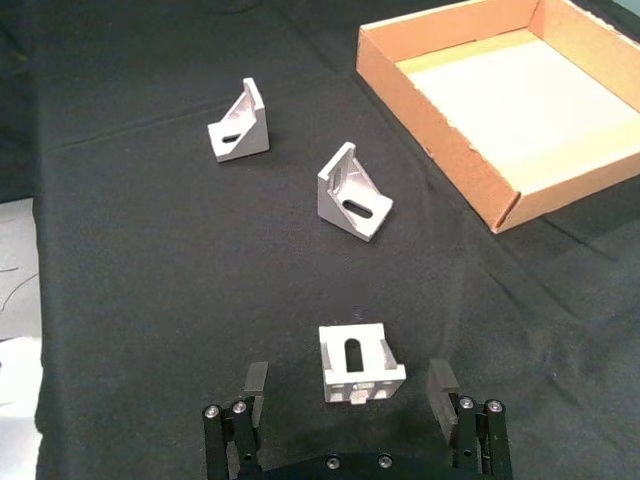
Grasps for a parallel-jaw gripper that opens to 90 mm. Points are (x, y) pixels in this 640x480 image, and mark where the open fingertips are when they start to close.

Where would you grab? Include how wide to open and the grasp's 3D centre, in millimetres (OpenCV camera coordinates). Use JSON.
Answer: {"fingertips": [[317, 230], [369, 162]], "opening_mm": 68, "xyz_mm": [17, -31, 261]}

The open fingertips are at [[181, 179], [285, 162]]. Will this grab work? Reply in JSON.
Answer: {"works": false, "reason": "misses"}

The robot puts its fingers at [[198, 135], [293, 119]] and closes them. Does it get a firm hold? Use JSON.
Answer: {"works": true}

